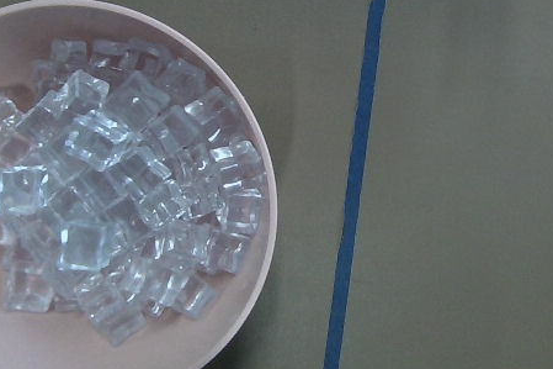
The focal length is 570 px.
Prompt: What gripper opening do I need for the ice at <97, 140>?
(1) 1.3 in
(2) 0.3 in
(3) 0.7 in
(4) 2.6 in
Response: (1) 1.3 in

